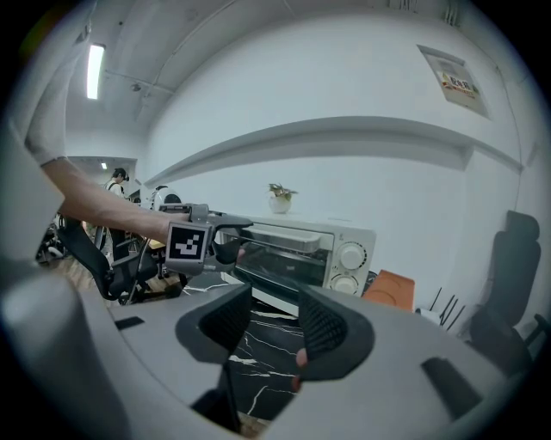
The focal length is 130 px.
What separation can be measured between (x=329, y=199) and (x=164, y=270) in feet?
6.812

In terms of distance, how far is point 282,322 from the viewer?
28.8 cm

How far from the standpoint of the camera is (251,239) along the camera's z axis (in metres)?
0.263

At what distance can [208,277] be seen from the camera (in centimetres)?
46.4

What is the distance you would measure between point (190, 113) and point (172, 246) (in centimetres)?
179.4

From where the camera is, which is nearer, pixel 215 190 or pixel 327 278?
pixel 327 278

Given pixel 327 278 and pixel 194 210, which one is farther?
pixel 327 278

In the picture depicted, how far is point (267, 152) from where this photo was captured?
0.872 meters

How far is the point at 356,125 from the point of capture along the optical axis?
0.544 m

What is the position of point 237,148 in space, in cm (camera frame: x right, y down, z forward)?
(-34.7, -62.2, 98.7)

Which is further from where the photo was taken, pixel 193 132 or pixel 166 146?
pixel 166 146

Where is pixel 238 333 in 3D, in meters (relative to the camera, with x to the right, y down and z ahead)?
(-0.030, 0.084, 0.078)

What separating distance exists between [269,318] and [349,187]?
0.726 m

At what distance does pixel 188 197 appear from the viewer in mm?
1407

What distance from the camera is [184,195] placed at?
4.790 feet

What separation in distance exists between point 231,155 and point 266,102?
0.530 meters

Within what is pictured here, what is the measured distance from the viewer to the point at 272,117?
658 millimetres

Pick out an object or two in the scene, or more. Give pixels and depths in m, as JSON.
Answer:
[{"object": "oven", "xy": [300, 249], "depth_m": 0.210}]
